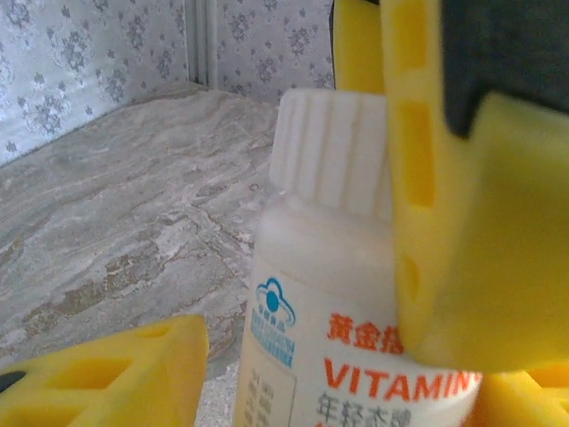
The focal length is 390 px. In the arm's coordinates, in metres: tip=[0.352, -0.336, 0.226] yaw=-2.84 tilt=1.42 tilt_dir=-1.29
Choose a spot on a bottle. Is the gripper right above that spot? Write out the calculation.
Bottle: pixel (324, 329)
Going straight down, the gripper lands: below the picture
Offset right in the picture ≈ -0.005 m
Offset up in the picture ≈ -0.023 m, ignoring height (the point only appears above the landing spot because of the viewpoint)
Picture right, in the arm's axes = (cos(yaw), sin(yaw)) = (cos(-2.84), sin(-2.84)) = (-0.955, -0.297)
Picture up, in the arm's axes = (-sin(yaw), cos(yaw)) = (0.297, -0.955)
Move = offset right · picture right + offset up · picture up = -0.005 · (-0.955, -0.297) + (-0.023) · (0.297, -0.955) = (-0.002, 0.023) m
New position = tip + move = (0.352, -0.336) + (-0.002, 0.023) = (0.350, -0.313) m
Distance to move = √((-0.002)² + 0.023²) = 0.023 m
Lined up (within 0.02 m)? 0.023 ≥ 0.02, so no
